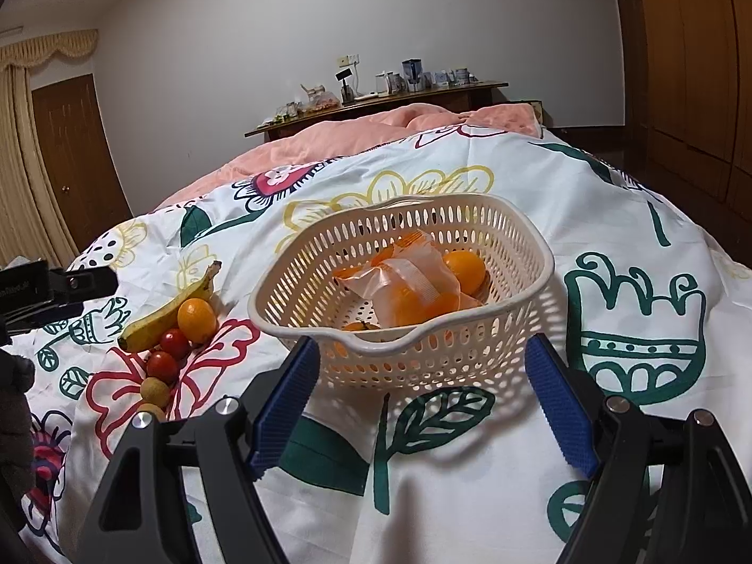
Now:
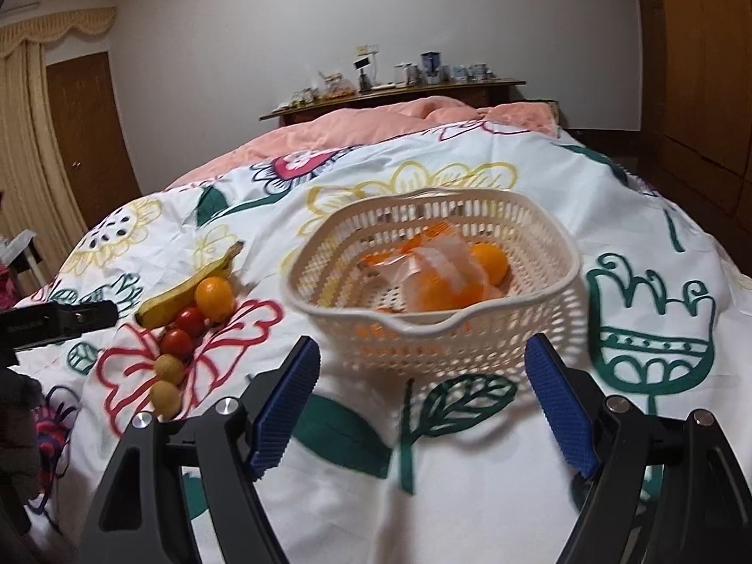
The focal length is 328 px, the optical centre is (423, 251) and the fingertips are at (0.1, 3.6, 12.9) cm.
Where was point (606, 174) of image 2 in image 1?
[585, 170]
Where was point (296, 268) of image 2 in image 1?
[264, 288]
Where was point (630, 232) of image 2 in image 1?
[612, 227]
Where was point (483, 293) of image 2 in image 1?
[457, 303]
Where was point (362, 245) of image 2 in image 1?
[337, 259]
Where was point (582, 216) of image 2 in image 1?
[561, 215]
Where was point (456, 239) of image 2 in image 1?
[427, 248]
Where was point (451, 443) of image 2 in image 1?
[425, 460]
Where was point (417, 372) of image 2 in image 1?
[392, 387]
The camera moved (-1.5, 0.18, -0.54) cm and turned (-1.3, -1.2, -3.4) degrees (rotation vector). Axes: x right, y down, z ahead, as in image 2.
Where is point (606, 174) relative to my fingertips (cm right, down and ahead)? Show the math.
Match in image 1: (585, 170)
Lens distortion: too large to triangulate
Estimated depth ≈ 28.1 cm
Right of the camera ≈ 18.1 cm
Down from the camera ≈ -7.6 cm
Offset = (right, down, depth) - fingertips = (18.1, -7.6, 28.1) - (0.1, 3.6, 12.9) = (18.0, -11.2, 15.2) cm
Would the fingertips close on that exact spot? no
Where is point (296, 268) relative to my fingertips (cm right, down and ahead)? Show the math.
Match in image 1: (264, 288)
Lens distortion: too large to triangulate
Estimated depth ≈ 18.4 cm
Right of the camera ≈ -7.5 cm
Down from the camera ≈ 1.0 cm
Offset = (right, down, depth) - fingertips = (-7.5, 1.0, 18.4) - (0.1, 3.6, 12.9) = (-7.6, -2.6, 5.5) cm
Would the fingertips close on that exact spot? no
